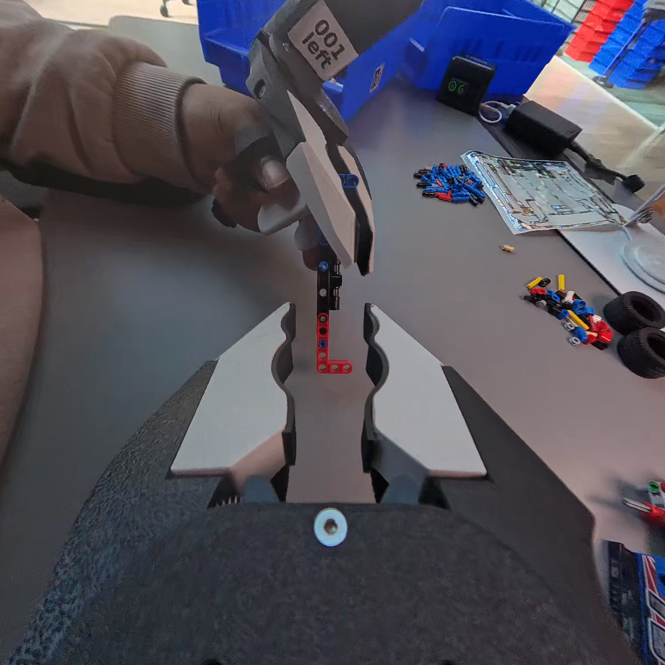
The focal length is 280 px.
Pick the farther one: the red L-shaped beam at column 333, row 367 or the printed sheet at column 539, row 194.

The printed sheet.

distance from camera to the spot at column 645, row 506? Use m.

0.178 m.

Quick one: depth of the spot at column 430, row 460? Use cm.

6.5 cm.

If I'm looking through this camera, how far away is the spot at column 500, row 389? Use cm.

22.5 cm.

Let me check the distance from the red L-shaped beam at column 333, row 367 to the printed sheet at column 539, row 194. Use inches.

16.0 in.

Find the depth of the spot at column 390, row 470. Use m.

0.072 m.

